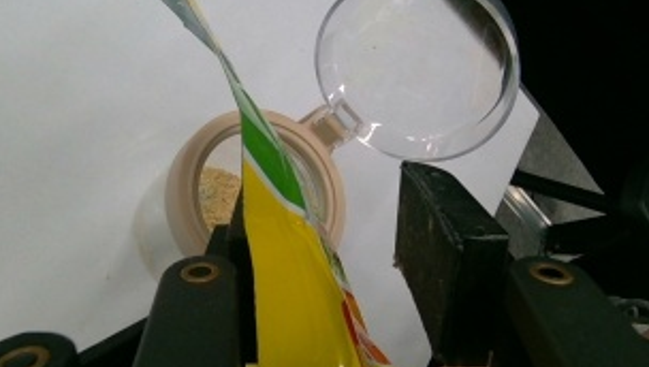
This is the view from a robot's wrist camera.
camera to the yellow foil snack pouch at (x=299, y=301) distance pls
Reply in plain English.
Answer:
Estimated at 7.7 cm.
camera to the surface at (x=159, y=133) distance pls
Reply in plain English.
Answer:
Estimated at 27.1 cm.
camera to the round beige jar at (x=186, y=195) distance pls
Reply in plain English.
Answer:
Estimated at 17.9 cm.
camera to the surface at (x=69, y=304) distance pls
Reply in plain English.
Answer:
Estimated at 22.5 cm.
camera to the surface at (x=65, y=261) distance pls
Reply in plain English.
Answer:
Estimated at 22.9 cm.
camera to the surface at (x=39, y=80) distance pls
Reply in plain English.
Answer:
Estimated at 24.4 cm.
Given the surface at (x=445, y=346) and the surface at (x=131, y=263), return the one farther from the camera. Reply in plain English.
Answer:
The surface at (x=131, y=263) sits farther back.
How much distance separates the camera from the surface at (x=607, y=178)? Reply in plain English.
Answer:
135.7 cm.
